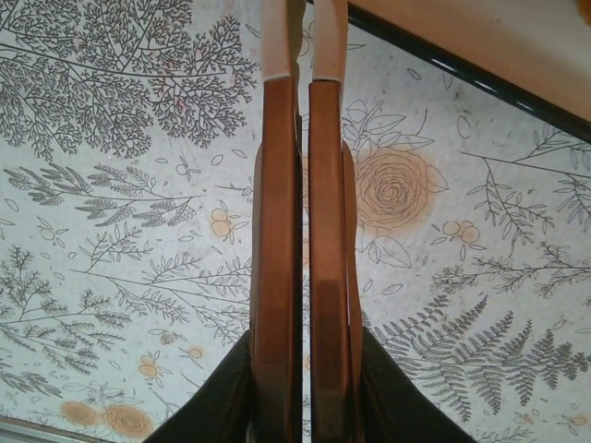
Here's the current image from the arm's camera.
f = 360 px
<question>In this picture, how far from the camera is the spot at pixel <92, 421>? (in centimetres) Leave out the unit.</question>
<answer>28.3</answer>
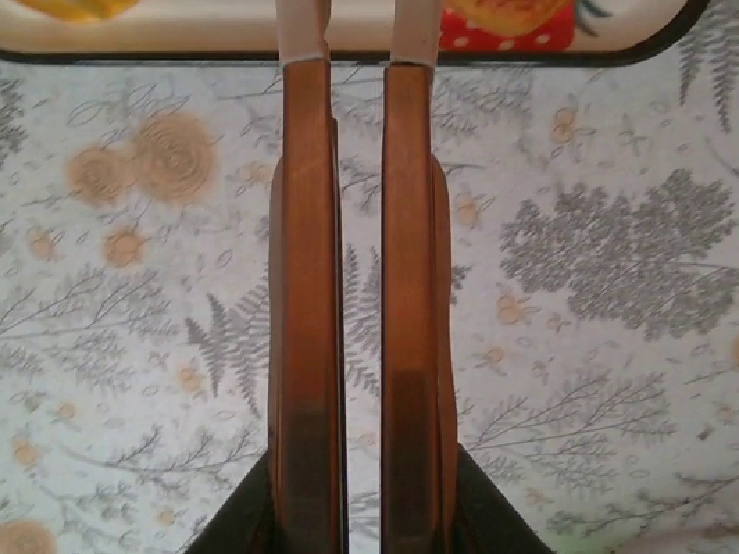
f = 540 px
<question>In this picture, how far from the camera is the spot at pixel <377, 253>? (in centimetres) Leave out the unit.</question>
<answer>28.5</answer>
